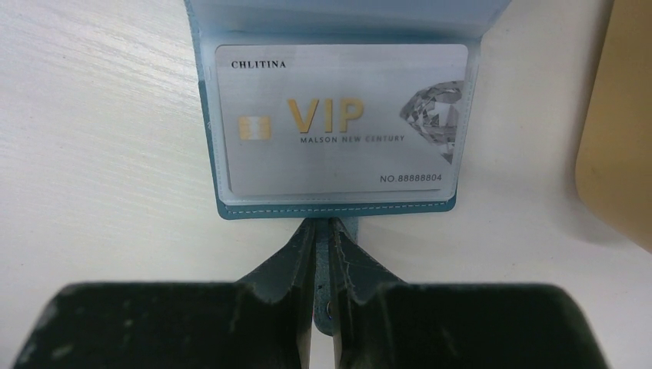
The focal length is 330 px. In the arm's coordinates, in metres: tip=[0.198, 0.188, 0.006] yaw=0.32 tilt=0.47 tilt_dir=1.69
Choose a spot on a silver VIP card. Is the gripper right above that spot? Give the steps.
Silver VIP card: at (340, 111)
Spot straight below the gripper: (320, 223)
Error right in the picture ≈ 0.007 m
Error up in the picture ≈ 0.053 m
Picture right, in the arm's axes = (cos(yaw), sin(yaw)) = (cos(0.32), sin(0.32)) = (0.949, 0.315)
Picture up, in the arm's axes = (-sin(yaw), cos(yaw)) = (-0.315, 0.949)
Move = error right × picture right + error up × picture up = 0.007 × (0.949, 0.315) + 0.053 × (-0.315, 0.949) = (-0.010, 0.053) m
Goal = tip + move = (0.198, 0.188) + (-0.010, 0.053) = (0.188, 0.241) m
Length of the move = √((-0.010)² + 0.053²) = 0.054 m
Lined up (within 0.02 m)? 0.054 ≥ 0.02, so no
